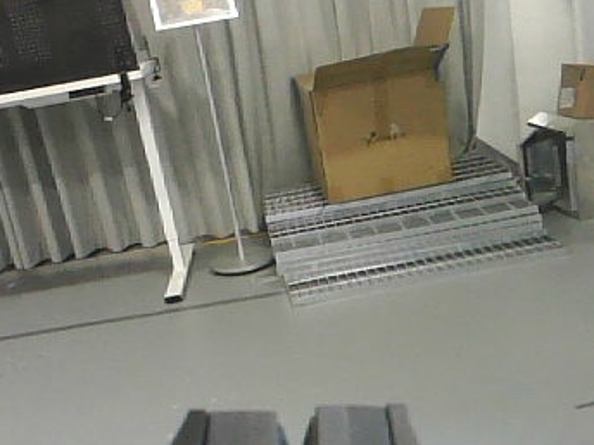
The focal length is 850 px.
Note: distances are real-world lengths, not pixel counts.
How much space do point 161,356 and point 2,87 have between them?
112.2 centimetres

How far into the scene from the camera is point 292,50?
3782mm

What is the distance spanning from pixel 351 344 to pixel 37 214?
185.3cm

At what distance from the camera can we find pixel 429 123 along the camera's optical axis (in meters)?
3.252

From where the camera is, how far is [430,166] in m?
3.292

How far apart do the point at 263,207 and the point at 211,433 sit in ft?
12.210

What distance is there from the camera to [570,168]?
328.0cm

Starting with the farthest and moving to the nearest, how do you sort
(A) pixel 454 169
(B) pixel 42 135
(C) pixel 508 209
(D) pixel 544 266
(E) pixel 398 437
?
(B) pixel 42 135 → (A) pixel 454 169 → (C) pixel 508 209 → (D) pixel 544 266 → (E) pixel 398 437

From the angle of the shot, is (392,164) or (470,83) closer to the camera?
(392,164)

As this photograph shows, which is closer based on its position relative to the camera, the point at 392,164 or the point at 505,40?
the point at 392,164

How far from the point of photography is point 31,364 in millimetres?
2783

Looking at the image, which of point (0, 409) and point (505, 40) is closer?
point (0, 409)

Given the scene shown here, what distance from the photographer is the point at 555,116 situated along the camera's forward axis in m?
3.428

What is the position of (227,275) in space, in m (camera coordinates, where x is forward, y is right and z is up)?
(3.345, -0.275, -0.207)

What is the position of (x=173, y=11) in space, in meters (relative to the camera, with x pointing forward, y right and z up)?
(3.121, -0.447, 0.766)

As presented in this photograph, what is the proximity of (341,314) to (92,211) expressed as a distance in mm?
1508

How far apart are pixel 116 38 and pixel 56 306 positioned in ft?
3.533

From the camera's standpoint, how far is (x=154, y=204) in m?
3.798

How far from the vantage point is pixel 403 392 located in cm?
216.6

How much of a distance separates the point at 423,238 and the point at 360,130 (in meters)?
0.481

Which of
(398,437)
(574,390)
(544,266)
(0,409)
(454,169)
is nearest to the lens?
(398,437)

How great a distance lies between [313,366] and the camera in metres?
2.420

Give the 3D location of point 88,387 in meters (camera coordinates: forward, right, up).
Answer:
(2.538, -0.622, -0.493)
